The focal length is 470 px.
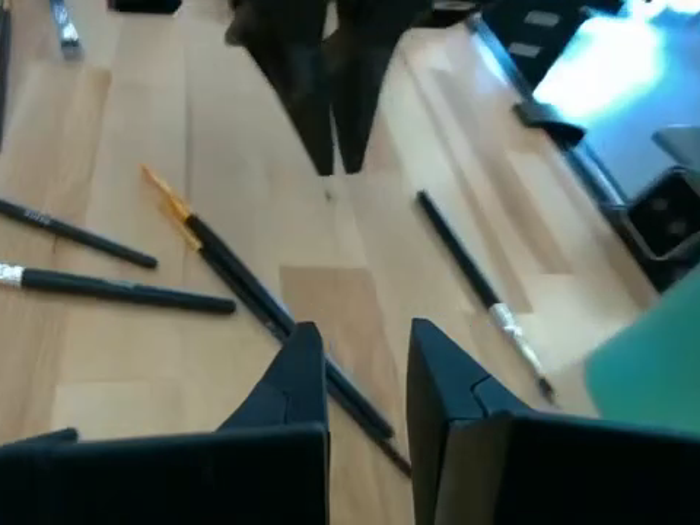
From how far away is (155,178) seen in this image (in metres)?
0.228

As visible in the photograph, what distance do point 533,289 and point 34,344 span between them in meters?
0.239

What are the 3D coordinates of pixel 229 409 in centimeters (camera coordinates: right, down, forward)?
(-4.5, 5.5, 17.3)

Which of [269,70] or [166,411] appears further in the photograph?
[269,70]

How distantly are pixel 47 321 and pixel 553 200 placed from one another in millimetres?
303

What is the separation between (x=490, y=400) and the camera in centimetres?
7.4

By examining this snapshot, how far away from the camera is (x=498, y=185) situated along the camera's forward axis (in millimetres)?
320

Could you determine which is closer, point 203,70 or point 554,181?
point 203,70

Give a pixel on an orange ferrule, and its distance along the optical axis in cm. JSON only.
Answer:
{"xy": [180, 209], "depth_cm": 21.9}

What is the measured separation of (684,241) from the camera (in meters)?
0.287

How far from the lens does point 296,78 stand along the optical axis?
0.657ft

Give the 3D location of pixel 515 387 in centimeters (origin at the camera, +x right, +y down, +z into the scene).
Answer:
(7.4, 5.7, 22.0)

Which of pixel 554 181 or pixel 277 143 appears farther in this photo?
pixel 554 181

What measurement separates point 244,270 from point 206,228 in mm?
29

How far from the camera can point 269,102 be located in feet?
0.995

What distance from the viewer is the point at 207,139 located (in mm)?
263

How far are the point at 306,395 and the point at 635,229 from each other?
30.5 centimetres

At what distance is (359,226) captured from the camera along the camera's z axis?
10.07 inches
